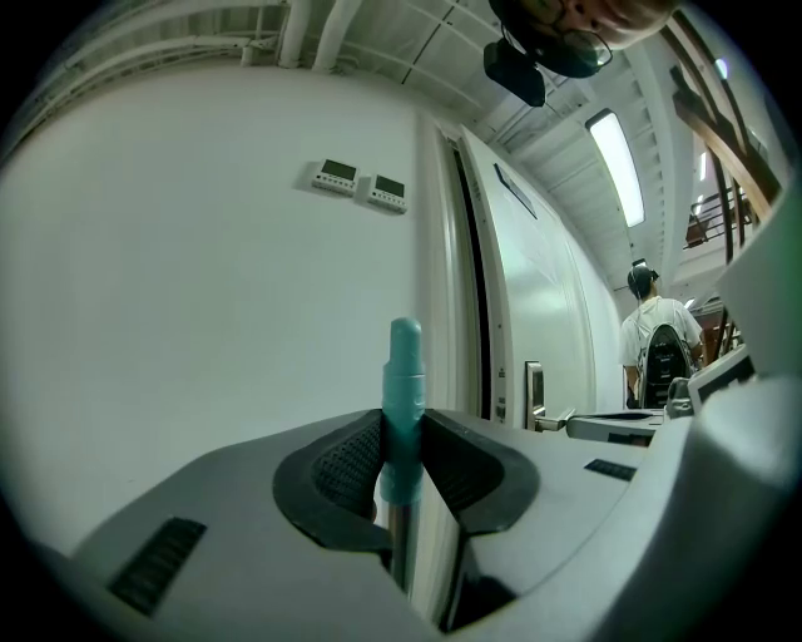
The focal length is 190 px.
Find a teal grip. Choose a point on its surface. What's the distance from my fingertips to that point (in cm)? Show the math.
Where the fingertips would meet: pixel (414, 405), depth ≈ 11.0 cm
Teal grip: pixel (405, 373), depth ≈ 10.0 cm
Ahead = object depth - fingertip depth = 10.0 - 11.0 = -1.0 cm
Right of the fingertips ≈ -0.6 cm
Down from the fingertips ≈ -2.4 cm
Distance = sqrt(ahead^2 + right^2 + down^2) = sqrt((-1.0)^2 + (-0.6)^2 + (-2.4)^2) = 2.7 cm
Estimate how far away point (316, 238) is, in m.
0.29
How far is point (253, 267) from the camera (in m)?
0.24
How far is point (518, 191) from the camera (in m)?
0.63
